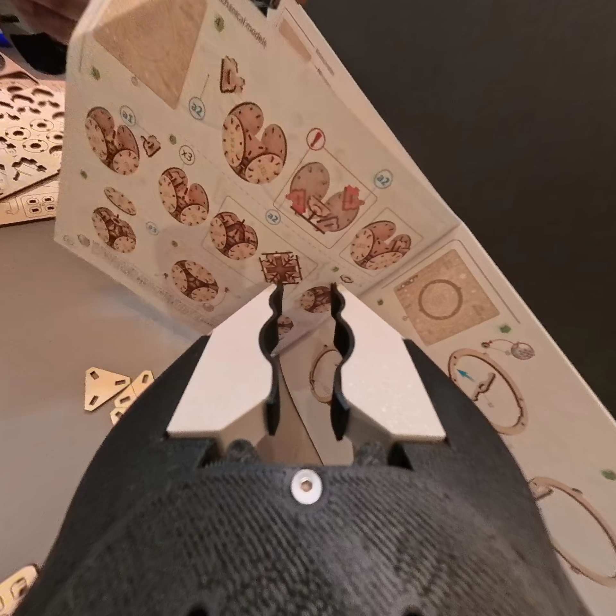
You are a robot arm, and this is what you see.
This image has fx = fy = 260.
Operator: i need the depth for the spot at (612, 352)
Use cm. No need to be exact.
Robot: 11 cm
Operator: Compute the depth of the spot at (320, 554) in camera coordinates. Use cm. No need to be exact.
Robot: 4 cm
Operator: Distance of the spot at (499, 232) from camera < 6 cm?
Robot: No
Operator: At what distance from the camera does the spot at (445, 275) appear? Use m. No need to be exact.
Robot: 0.13 m
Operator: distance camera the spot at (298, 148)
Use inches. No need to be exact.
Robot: 4 in
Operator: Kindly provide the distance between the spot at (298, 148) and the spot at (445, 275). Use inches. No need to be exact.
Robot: 4 in
